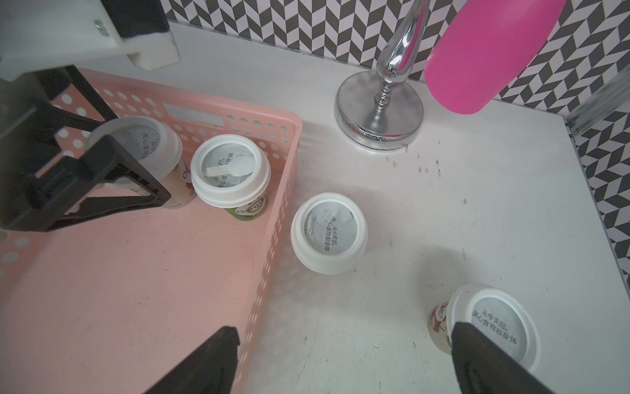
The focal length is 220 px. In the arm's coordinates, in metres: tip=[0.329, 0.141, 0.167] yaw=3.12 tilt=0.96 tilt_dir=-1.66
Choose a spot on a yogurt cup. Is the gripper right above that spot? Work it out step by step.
Yogurt cup: pixel (237, 194)
Going straight down, the gripper lands at: (317, 331)
Error right in the image ≈ -0.083 m
Error up in the image ≈ 0.103 m
Image right, in the arm's axes = (cos(yaw), sin(yaw)) = (cos(3.12), sin(3.12)) = (-1.000, 0.022)
Image up, in the arm's axes = (-sin(yaw), cos(yaw)) = (-0.022, -1.000)
Move = error right × image right + error up × image up = -0.083 × (-1.000, 0.022) + 0.103 × (-0.022, -1.000) = (0.081, -0.105) m
Goal = tip + move = (0.329, 0.141) + (0.081, -0.105) = (0.410, 0.036) m
Distance to move = √(0.081² + (-0.105)²) = 0.133 m
Lined up (within 0.02 m)? 0.133 ≥ 0.02, so no
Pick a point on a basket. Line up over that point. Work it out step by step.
Basket: pixel (88, 288)
Going straight down, the gripper lands at: (317, 331)
Error right in the image ≈ -0.233 m
Error up in the image ≈ 0.033 m
Image right, in the arm's axes = (cos(yaw), sin(yaw)) = (cos(3.12), sin(3.12)) = (-1.000, 0.022)
Image up, in the arm's axes = (-sin(yaw), cos(yaw)) = (-0.022, -1.000)
Move = error right × image right + error up × image up = -0.233 × (-1.000, 0.022) + 0.033 × (-0.022, -1.000) = (0.232, -0.038) m
Goal = tip + move = (0.329, 0.141) + (0.232, -0.038) = (0.561, 0.103) m
Distance to move = √(0.232² + (-0.038)²) = 0.235 m
Lined up before the move (within 0.02 m)? 0.235 ≥ 0.02, so no
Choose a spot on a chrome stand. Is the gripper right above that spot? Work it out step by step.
Chrome stand: pixel (381, 119)
Going straight down, the gripper lands at: (317, 331)
Error right in the image ≈ 0.090 m
Error up in the image ≈ 0.276 m
Image right, in the arm's axes = (cos(yaw), sin(yaw)) = (cos(3.12), sin(3.12)) = (-1.000, 0.022)
Image up, in the arm's axes = (-sin(yaw), cos(yaw)) = (-0.022, -1.000)
Move = error right × image right + error up × image up = 0.090 × (-1.000, 0.022) + 0.276 × (-0.022, -1.000) = (-0.096, -0.274) m
Goal = tip + move = (0.329, 0.141) + (-0.096, -0.274) = (0.233, -0.133) m
Distance to move = √((-0.096)² + (-0.274)²) = 0.290 m
Lined up (within 0.02 m)? 0.290 ≥ 0.02, so no
